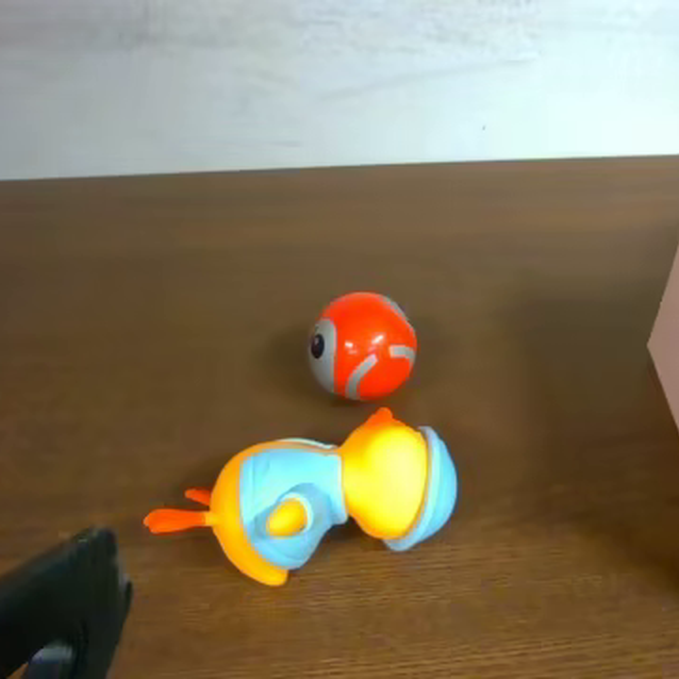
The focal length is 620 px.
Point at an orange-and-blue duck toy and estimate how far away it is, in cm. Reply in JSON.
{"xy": [297, 483], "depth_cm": 23.7}
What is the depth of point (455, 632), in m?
0.242
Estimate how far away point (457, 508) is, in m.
0.289
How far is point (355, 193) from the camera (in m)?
0.558
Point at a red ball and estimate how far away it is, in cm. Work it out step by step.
Location: (364, 336)
Edges: (310, 346), (415, 346)
Apparent size = 415 - 310 = 105 px
Actual size ≈ 5.5 cm
Distance = focal length * actual size / apparent size = 620 * 5.5 / 105 = 32.5 cm
